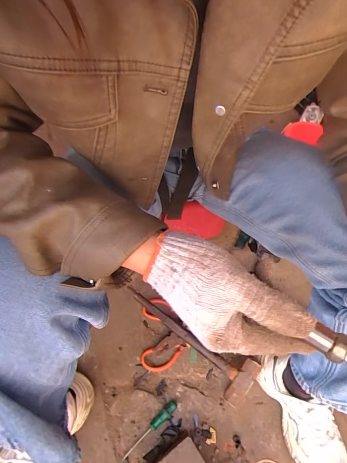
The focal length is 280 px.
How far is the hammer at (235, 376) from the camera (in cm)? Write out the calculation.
Edges: (130, 285), (238, 404)
True size parallel to the image plane ≈ 36.6 cm
Size in pixels = sqrt((238 - 130)^2 + (404 - 285)^2) = 161 px
Distance from the camera = focal length * true size / size in pixels = 280 * 36.6 / 161 = 63.7 cm
